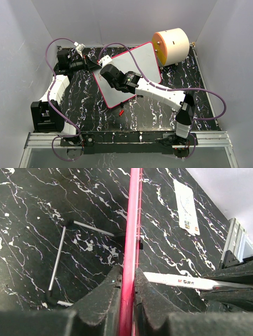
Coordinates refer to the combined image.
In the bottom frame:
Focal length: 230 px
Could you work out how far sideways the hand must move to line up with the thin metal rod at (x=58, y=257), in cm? Roughly 11.8 centimeters to the left for the thin metal rod at (x=58, y=257).
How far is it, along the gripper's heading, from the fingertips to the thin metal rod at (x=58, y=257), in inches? 5.7 inches along the approach axis.
